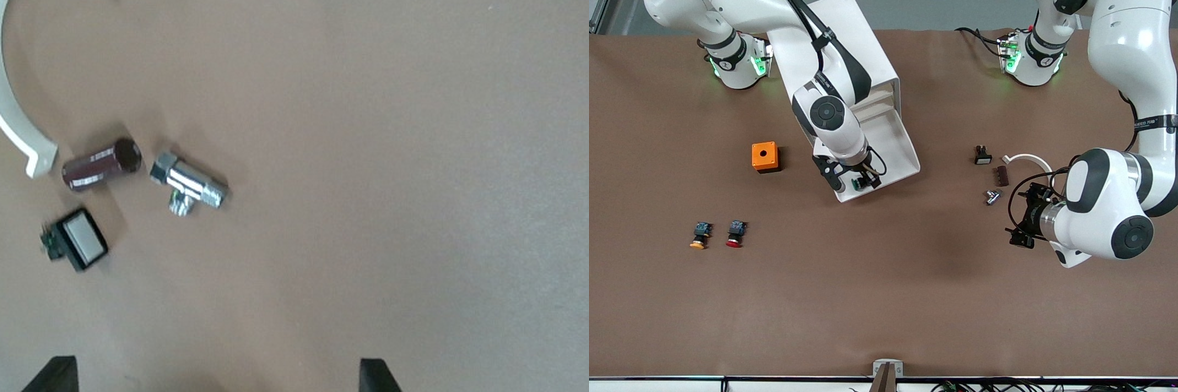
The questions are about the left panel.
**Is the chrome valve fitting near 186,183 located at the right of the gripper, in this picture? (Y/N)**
N

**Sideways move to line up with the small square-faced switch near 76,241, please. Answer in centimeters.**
Left: 13.9 centimeters

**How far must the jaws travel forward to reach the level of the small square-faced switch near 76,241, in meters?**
0.250 meters

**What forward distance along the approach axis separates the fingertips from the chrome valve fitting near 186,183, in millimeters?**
195 millimeters

